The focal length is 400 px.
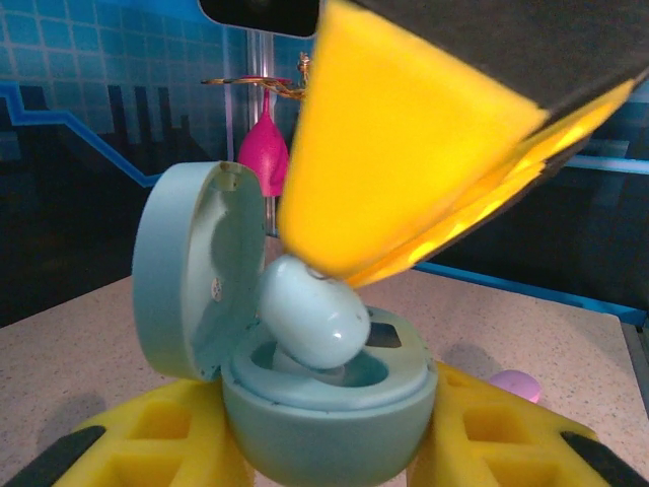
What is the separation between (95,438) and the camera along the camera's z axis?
0.062 metres

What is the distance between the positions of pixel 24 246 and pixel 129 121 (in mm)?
233

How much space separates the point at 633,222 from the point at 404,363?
26.69 inches

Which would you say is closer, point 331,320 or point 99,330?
point 331,320

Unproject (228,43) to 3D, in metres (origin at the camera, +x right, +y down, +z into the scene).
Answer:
(-0.183, -0.381, 0.747)

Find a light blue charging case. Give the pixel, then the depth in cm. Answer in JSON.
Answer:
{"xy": [329, 411], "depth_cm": 6.1}

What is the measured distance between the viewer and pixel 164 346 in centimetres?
6.5

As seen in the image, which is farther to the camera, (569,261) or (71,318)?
(569,261)

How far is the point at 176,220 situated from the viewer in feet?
0.208

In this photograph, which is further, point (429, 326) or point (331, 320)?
point (429, 326)

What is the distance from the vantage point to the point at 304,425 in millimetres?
60

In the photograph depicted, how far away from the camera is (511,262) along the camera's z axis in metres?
0.684

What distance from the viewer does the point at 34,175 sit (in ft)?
1.659

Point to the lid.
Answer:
(187,266)

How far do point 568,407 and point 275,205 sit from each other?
672 millimetres

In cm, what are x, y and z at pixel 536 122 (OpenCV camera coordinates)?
(2.4, -1.4, 4.4)

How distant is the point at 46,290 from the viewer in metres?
0.543

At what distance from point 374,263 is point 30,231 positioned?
0.601 metres

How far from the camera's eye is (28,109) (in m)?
0.487

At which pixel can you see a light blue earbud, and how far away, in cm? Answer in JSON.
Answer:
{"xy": [309, 312], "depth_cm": 6.0}
